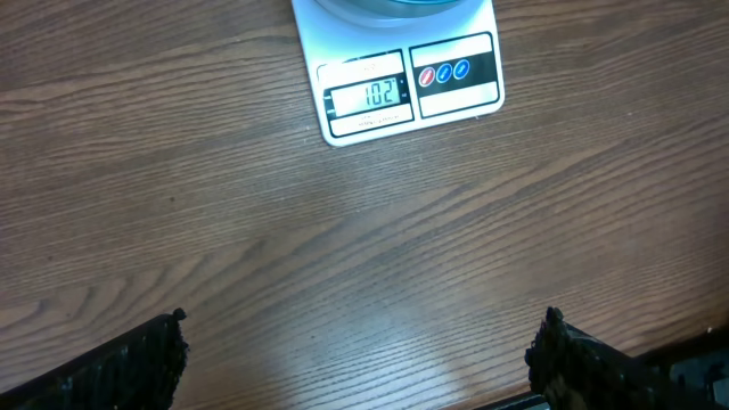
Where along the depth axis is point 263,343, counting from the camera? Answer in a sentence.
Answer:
Point 263,343 sits about 31.8 centimetres away.
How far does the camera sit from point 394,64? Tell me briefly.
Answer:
28.8 centimetres from the camera.
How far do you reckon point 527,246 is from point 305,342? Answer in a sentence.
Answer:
I'd say 21.5 centimetres.
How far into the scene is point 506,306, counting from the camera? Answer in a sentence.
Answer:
Its depth is about 33.7 centimetres.
